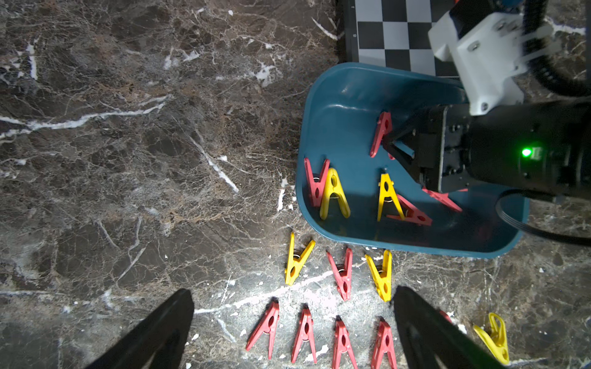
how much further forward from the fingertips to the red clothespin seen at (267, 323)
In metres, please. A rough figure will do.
0.08 m
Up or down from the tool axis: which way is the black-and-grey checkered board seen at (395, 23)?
up
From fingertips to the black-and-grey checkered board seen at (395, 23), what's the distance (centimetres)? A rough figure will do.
30 cm
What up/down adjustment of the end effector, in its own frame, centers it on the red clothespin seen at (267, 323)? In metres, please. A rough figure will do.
0.16 m down
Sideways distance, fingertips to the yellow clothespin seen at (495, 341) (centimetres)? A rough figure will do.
26 cm right
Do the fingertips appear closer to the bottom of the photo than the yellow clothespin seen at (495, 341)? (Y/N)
N
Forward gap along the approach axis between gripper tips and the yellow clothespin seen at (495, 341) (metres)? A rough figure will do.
0.09 m
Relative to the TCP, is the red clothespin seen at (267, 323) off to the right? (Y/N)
N
